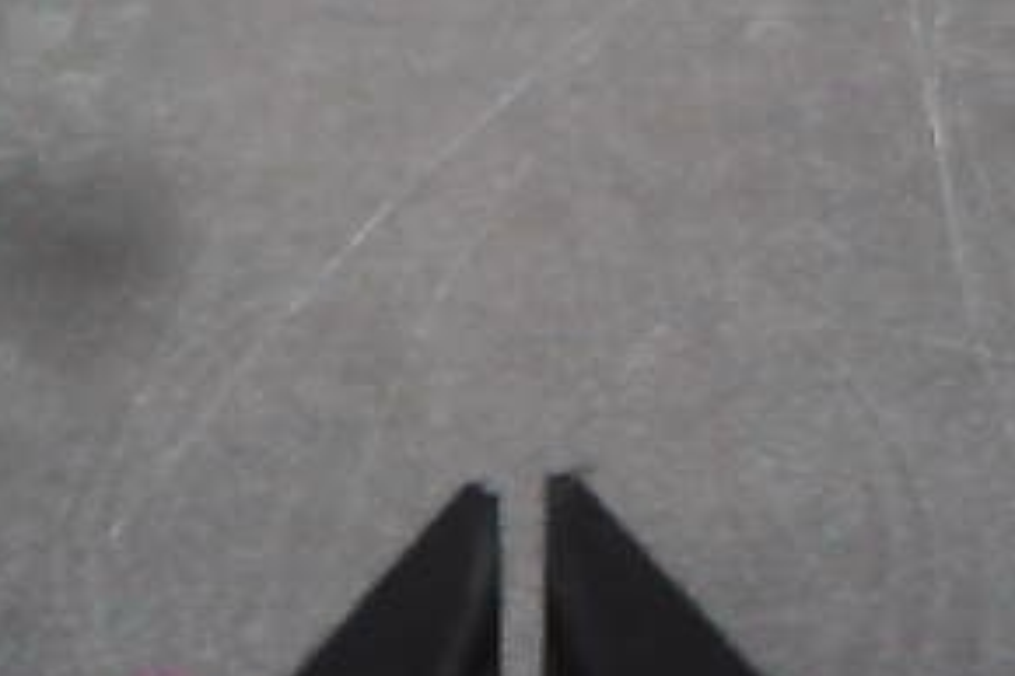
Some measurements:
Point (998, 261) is 0 inches above the table.
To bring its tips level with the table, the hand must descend 5 inches.
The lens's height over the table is 8 inches.
